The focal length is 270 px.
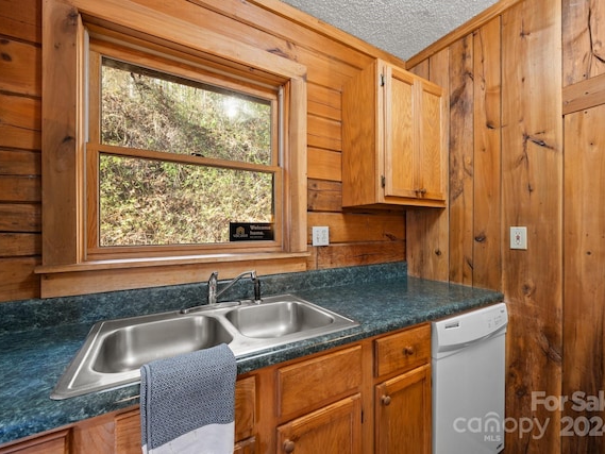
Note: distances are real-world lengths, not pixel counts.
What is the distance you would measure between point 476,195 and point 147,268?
1.81 meters

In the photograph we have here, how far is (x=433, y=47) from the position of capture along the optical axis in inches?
72.4

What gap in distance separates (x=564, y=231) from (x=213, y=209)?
5.64ft

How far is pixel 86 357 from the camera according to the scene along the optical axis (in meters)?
0.79

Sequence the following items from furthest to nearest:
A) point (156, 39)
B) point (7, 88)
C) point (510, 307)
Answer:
point (510, 307) → point (156, 39) → point (7, 88)

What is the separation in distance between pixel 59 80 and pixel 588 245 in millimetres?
2307

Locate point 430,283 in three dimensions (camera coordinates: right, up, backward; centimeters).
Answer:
(82, -36, -177)

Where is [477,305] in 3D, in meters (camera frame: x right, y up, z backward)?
(0.88, -0.40, -1.38)

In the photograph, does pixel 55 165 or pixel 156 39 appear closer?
pixel 55 165

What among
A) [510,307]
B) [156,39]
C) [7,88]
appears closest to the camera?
[7,88]

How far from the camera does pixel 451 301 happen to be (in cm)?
134

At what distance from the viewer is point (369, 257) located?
6.13ft

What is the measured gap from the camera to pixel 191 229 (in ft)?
4.56

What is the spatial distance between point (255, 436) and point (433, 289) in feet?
3.97

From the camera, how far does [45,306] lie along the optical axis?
3.36ft

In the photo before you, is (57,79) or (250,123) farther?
(250,123)

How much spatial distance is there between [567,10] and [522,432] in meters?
2.09

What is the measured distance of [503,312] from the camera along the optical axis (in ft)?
4.74

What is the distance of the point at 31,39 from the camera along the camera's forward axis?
3.39 feet

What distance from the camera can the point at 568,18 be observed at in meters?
1.29

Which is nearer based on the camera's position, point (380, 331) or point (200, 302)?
point (380, 331)

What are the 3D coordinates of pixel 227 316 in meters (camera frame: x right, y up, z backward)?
(-0.33, -0.39, -1.21)

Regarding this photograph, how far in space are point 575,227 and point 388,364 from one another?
1.08m
